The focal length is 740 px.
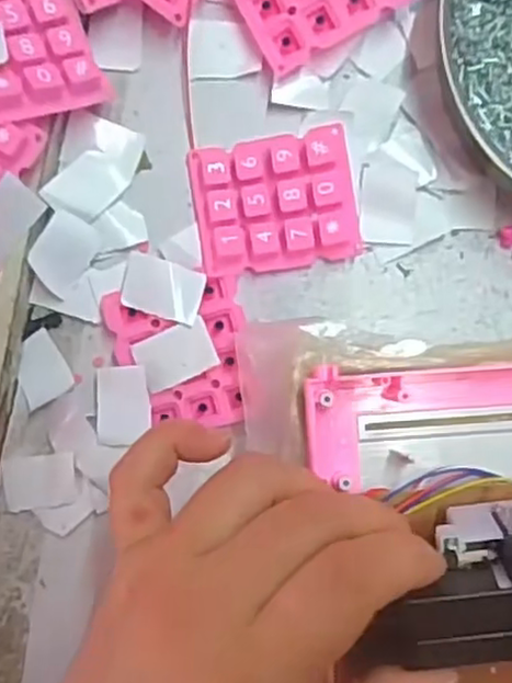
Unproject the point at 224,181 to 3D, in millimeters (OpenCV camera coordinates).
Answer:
(-12, -59, 282)

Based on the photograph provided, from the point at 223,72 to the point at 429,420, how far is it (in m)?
0.151

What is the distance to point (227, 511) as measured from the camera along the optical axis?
207 millimetres

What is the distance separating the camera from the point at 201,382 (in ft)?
0.912

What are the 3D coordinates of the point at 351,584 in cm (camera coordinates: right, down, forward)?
(2.4, 6.1, 18.0)

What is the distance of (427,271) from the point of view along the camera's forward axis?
28.8 cm

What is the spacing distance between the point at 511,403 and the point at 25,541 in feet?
0.625

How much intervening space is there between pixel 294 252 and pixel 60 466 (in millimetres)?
122

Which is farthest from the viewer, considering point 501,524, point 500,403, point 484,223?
point 484,223

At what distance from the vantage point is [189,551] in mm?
202

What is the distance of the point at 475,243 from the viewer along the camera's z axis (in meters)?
0.287

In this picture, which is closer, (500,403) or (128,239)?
(500,403)

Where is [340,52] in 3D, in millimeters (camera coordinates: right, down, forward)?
(32, -108, 290)

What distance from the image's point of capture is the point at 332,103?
0.952ft

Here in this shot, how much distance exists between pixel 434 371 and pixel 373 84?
113 millimetres

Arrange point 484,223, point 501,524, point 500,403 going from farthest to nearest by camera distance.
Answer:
point 484,223 > point 500,403 > point 501,524

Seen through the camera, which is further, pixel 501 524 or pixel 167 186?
pixel 167 186

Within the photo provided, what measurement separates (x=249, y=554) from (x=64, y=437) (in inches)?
4.57

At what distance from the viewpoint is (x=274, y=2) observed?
28.3cm

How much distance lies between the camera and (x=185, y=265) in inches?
11.07

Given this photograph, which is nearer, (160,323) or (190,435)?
(190,435)

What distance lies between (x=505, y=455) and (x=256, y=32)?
0.179m

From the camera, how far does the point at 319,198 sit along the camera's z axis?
0.278 m
